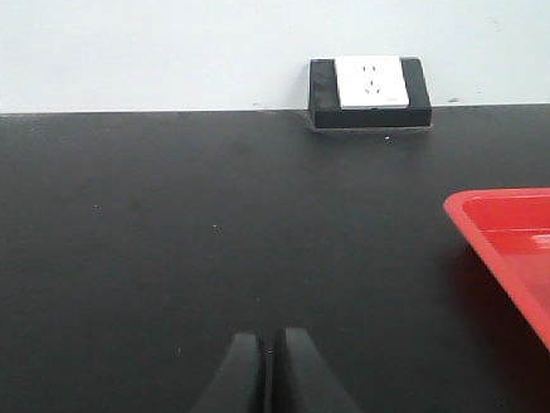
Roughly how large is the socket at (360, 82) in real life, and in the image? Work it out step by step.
True span: about 8.5 cm
Edge pixels: (337, 82), (404, 82)
Span in the image = 404 - 337 = 67 px
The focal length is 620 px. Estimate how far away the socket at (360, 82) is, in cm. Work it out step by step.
Depth = focal length * true span / span in the image = 620 * 8.5 / 67 = 78.7 cm
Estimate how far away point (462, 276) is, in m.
0.462
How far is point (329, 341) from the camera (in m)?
0.392
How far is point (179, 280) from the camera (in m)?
0.459
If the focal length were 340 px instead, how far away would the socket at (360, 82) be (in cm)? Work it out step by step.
Depth = focal length * true span / span in the image = 340 * 8.5 / 67 = 43.1 cm
